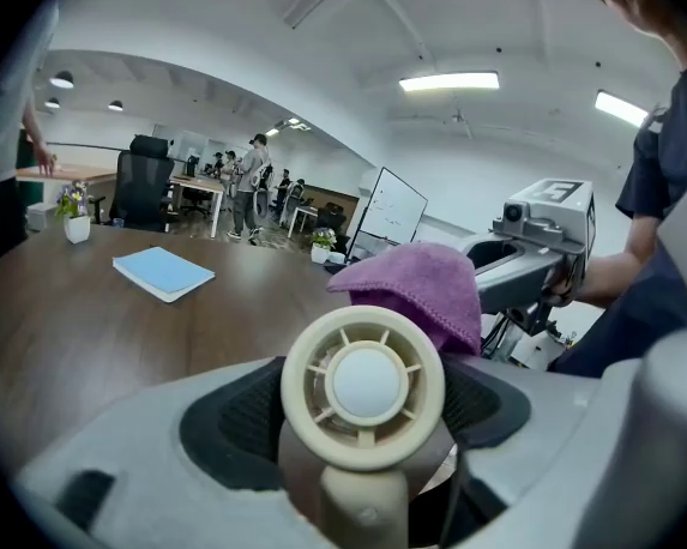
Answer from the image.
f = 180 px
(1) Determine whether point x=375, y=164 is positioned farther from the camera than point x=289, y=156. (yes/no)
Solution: No
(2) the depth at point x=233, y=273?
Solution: Maybe 0.45 metres.
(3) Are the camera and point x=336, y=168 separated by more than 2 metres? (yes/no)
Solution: Yes
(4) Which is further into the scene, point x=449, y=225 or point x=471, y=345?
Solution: Point x=449, y=225 is more distant.
